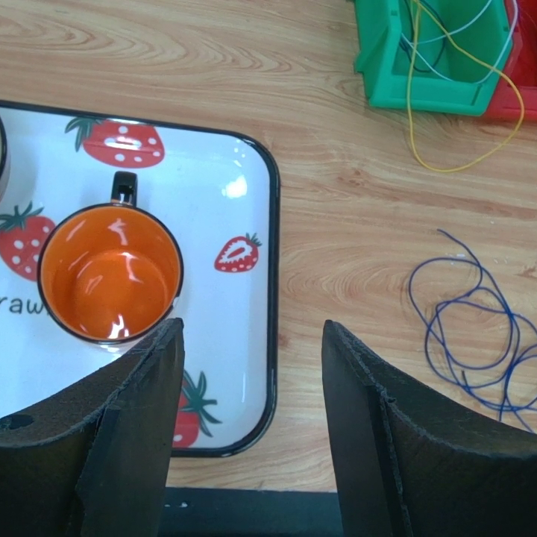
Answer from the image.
Which way should the orange mug at (107,275) slide to get closer to the centre of the photo, left or right?
right
Would the test x > width / 2 evaluate to true for the orange mug at (107,275)?
no
